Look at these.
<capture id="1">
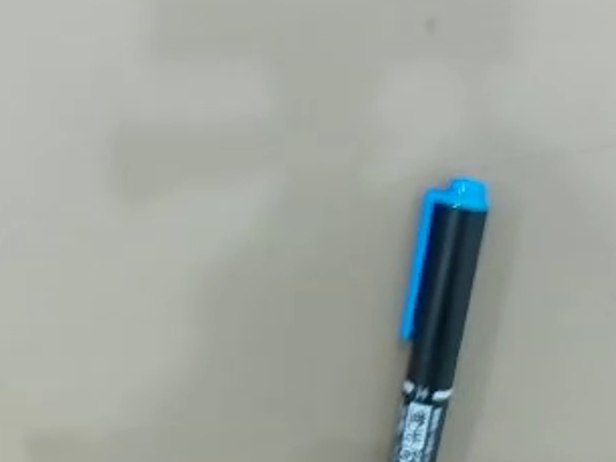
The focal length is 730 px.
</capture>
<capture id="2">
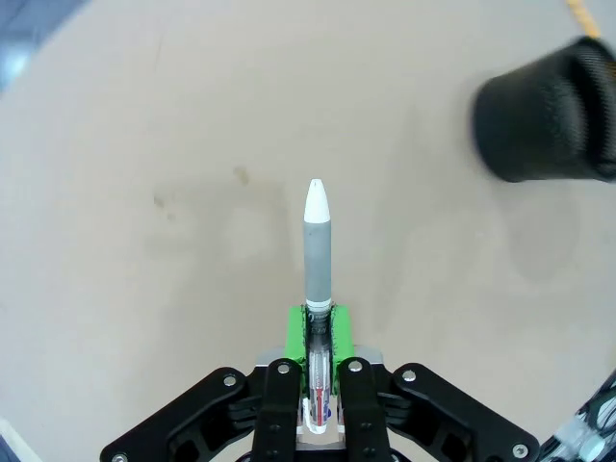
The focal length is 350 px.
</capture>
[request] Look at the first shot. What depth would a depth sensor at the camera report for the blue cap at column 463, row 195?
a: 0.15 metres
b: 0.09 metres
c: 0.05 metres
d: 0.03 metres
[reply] a
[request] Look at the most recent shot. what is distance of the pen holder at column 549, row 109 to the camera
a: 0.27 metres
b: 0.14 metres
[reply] b
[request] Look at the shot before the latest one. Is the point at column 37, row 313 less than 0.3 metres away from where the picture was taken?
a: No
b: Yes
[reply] b
